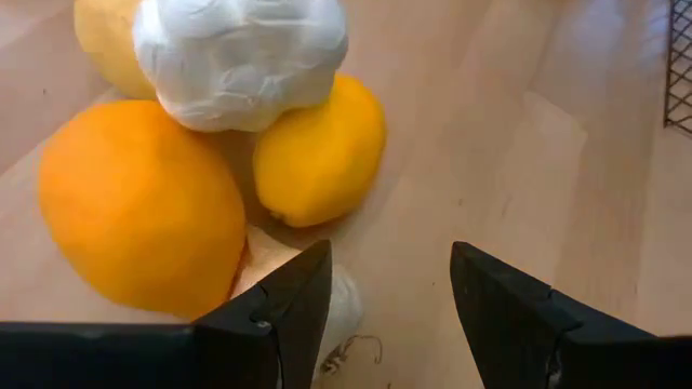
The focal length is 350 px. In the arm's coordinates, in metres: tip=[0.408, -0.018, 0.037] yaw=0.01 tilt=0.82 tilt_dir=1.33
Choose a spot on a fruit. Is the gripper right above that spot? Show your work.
Fruit: pixel (318, 150)
Where the gripper would land: (349, 284)
Error right in the picture ≈ -0.021 m
Error up in the picture ≈ 0.037 m
Picture right, in the arm's axes = (cos(yaw), sin(yaw)) = (cos(0.01), sin(0.01)) = (1.000, 0.010)
Picture up, in the arm's axes = (-sin(yaw), cos(yaw)) = (-0.010, 1.000)
Move = error right · picture right + error up · picture up = -0.021 · (1.000, 0.010) + 0.037 · (-0.010, 1.000) = (-0.021, 0.037) m
Target = tip + move = (0.408, -0.018) + (-0.021, 0.037) = (0.387, 0.019) m
Length of the move = √((-0.021)² + 0.037²) = 0.043 m
Lined up (within 0.02 m)? 0.043 ≥ 0.02, so no
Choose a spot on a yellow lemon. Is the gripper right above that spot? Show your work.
Yellow lemon: pixel (104, 16)
Where the gripper would land: (349, 284)
Error right in the picture ≈ -0.097 m
Error up in the picture ≈ 0.076 m
Picture right, in the arm's axes = (cos(yaw), sin(yaw)) = (cos(0.01), sin(0.01)) = (1.000, 0.010)
Picture up, in the arm's axes = (-sin(yaw), cos(yaw)) = (-0.010, 1.000)
Move = error right · picture right + error up · picture up = -0.097 · (1.000, 0.010) + 0.076 · (-0.010, 1.000) = (-0.098, 0.075) m
Target = tip + move = (0.408, -0.018) + (-0.098, 0.075) = (0.310, 0.057) m
Length of the move = √((-0.098)² + 0.075²) = 0.123 m
Lined up (within 0.02 m)? 0.123 ≥ 0.02, so no
